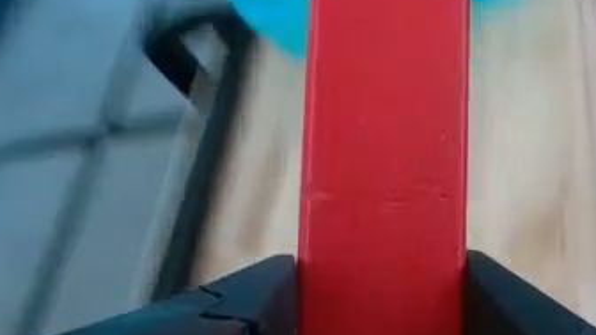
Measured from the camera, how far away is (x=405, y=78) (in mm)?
100

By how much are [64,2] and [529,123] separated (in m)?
3.098

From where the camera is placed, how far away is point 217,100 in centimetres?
43.0

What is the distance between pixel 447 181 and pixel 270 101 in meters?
0.326

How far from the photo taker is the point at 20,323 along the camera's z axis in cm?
186.8

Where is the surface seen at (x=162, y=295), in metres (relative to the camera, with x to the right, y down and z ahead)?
(-0.084, 0.079, 0.357)

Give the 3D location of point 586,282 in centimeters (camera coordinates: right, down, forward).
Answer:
(12.8, 5.1, 24.8)

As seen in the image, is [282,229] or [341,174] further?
[282,229]

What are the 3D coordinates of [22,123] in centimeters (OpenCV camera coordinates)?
(-121.4, -19.4, 257.2)

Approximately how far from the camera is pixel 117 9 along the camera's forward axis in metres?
2.651

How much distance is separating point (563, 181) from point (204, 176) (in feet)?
0.758

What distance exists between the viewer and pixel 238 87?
44.0 centimetres

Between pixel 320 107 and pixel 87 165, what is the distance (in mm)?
2167

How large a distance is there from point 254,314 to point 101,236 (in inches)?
75.27

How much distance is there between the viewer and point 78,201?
2.048m

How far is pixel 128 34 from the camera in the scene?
8.153 ft

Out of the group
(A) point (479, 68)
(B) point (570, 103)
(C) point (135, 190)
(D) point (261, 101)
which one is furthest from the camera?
(C) point (135, 190)

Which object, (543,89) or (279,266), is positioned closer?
(279,266)

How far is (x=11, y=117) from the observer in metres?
2.643

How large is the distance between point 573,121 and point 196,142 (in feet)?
0.816

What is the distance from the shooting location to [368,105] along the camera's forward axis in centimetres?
10.0

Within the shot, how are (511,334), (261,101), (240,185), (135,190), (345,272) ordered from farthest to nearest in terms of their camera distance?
(135,190) → (261,101) → (240,185) → (345,272) → (511,334)

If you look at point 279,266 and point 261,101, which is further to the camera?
point 261,101
